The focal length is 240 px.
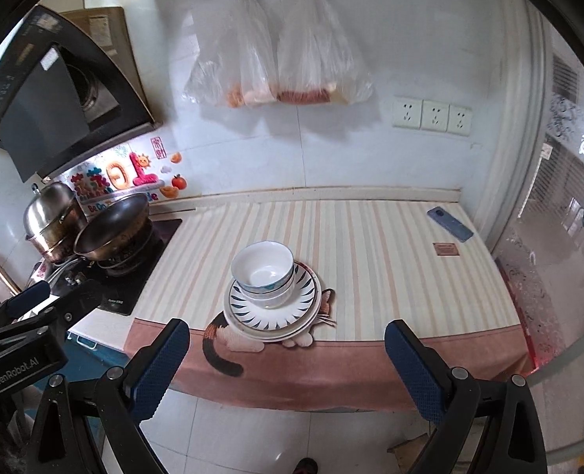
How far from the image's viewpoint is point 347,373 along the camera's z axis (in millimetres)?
375

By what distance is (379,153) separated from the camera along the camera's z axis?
0.653 metres

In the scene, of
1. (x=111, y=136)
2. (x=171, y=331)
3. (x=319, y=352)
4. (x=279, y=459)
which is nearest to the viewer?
(x=171, y=331)

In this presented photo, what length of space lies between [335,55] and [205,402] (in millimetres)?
1443

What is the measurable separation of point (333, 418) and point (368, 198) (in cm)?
95.1

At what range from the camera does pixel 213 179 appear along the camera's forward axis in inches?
30.17

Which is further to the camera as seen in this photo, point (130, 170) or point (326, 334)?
point (130, 170)

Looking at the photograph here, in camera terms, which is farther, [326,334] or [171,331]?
[326,334]

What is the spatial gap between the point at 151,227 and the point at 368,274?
66.7cm

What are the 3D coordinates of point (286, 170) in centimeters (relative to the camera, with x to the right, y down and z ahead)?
(-1.8, -20.6, 72.7)

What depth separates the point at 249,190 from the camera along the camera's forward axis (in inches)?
31.09

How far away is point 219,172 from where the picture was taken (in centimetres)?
74.7

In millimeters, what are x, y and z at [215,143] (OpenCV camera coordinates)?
(-231, -288, 676)

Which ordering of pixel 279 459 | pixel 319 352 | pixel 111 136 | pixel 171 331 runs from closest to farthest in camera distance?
pixel 171 331 < pixel 319 352 < pixel 111 136 < pixel 279 459

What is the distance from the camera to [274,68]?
0.450 meters

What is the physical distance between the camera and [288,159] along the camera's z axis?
701 mm

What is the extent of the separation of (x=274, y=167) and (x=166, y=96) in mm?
413

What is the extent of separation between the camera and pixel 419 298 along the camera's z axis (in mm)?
468

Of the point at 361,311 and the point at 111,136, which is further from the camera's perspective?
the point at 111,136

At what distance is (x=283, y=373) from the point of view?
388 mm

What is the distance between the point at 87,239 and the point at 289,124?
744mm

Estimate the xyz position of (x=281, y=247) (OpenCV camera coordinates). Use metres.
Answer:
(-0.021, 0.019, 0.460)

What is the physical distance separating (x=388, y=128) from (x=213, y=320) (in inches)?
26.27
